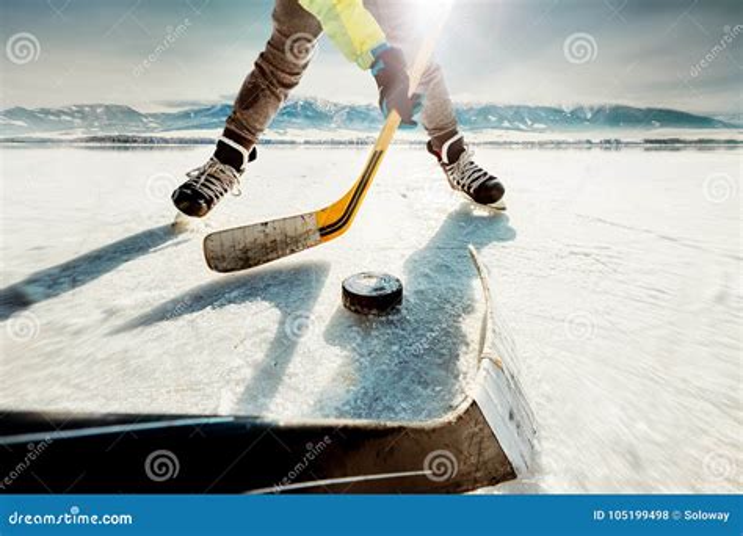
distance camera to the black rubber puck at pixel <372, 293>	0.653 m
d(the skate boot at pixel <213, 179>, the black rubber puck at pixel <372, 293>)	0.582 m
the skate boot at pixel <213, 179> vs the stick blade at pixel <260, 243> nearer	the stick blade
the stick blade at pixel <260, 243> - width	0.065 m
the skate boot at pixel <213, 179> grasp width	0.098 m
